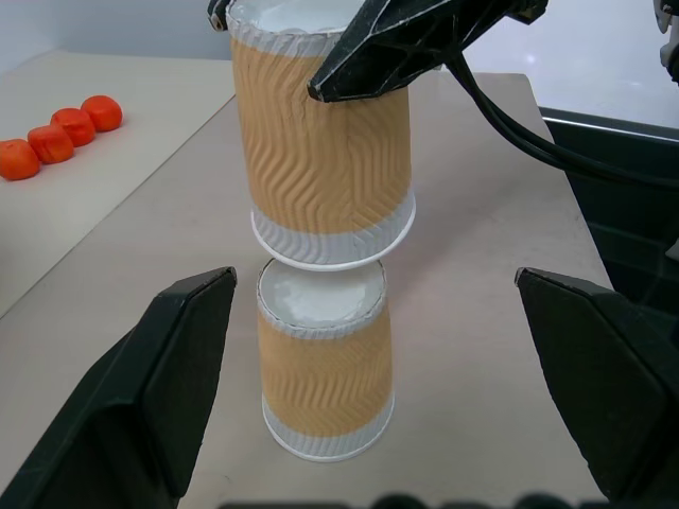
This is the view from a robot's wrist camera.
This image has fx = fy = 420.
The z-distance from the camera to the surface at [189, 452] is 2.9 inches.
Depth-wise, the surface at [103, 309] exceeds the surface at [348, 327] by 4.6 inches.
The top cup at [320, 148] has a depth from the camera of 4.7 inches.
